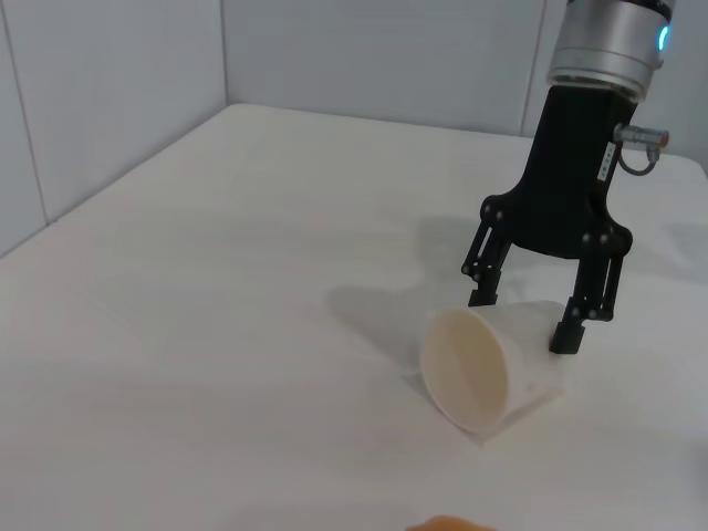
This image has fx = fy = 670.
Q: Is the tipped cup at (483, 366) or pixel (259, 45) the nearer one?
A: the tipped cup at (483, 366)
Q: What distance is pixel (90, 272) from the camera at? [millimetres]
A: That's 532 millimetres.
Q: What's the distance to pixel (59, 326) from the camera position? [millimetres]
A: That's 469 millimetres.
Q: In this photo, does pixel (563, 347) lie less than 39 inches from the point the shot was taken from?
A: yes
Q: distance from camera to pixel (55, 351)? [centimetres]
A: It's roughly 44.6 centimetres from the lens.
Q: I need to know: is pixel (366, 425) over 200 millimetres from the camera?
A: yes
